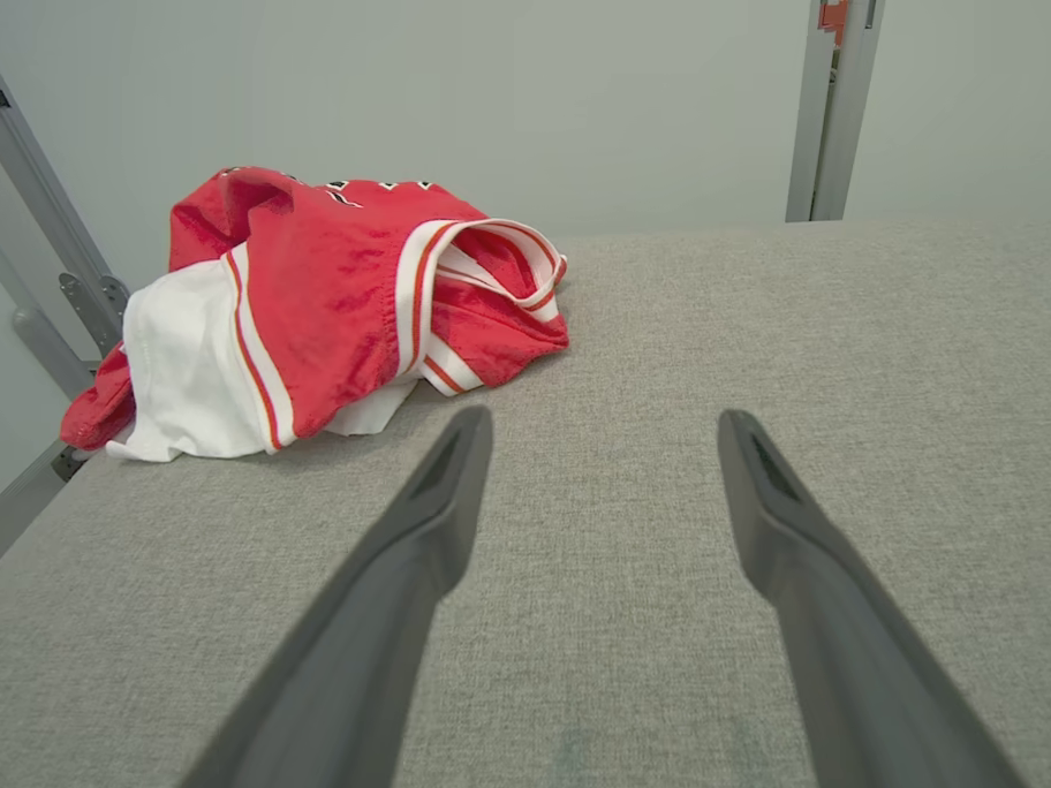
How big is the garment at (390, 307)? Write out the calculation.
Real size ≈ 23.0 cm
Endpoints: (124, 316), (555, 303)
Size in the image = √((555 - 124)² + (316 - 303)²) = 431 px
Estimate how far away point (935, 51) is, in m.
0.61
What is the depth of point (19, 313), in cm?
69.9
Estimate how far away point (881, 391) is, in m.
0.25
